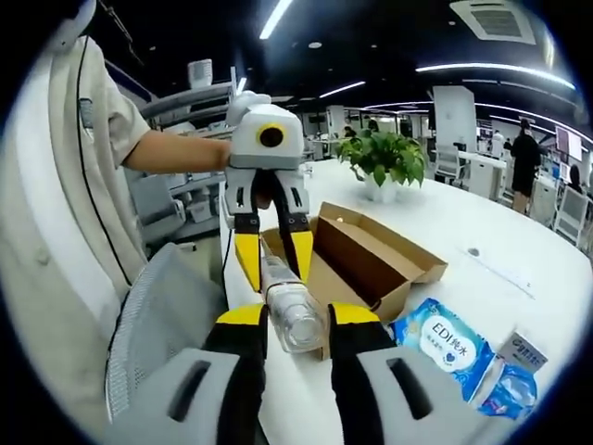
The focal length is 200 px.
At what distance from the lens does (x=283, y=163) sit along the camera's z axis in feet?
0.67

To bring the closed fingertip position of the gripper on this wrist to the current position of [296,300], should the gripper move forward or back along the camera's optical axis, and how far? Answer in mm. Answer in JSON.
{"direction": "back", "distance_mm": 23}

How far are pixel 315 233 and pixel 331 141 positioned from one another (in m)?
5.94

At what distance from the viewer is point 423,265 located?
35.4cm

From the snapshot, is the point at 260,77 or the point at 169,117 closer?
the point at 169,117

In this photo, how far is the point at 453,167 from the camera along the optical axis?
7.565ft

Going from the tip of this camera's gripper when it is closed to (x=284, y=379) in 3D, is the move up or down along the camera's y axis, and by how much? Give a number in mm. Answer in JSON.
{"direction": "down", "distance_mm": 173}

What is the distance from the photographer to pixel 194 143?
0.28m

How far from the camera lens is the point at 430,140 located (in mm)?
4254

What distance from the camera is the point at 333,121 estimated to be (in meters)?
5.99

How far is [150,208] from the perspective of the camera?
171.2cm

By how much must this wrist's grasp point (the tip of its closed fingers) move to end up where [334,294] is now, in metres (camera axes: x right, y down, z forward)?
(0.060, 0.091, 0.228)

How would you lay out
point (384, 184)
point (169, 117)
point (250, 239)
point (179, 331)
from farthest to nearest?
point (169, 117)
point (384, 184)
point (179, 331)
point (250, 239)

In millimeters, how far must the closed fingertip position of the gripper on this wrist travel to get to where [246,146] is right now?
150

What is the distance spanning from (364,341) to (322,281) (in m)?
0.34

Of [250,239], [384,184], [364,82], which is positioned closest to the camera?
[250,239]

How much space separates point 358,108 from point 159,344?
7101mm

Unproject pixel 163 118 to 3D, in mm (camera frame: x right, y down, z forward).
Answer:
(-2509, -1897, 2665)

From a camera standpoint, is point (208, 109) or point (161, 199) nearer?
point (161, 199)

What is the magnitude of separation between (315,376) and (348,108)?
704.0cm

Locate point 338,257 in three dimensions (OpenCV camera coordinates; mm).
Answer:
(92, 84, 421)

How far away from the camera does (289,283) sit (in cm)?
12.6

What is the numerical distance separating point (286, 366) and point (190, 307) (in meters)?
0.19

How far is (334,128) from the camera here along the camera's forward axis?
608.0cm

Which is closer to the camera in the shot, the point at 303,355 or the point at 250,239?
the point at 250,239

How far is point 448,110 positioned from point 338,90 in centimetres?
331.0

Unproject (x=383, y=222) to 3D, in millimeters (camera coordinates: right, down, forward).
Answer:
(282, 9, 599)
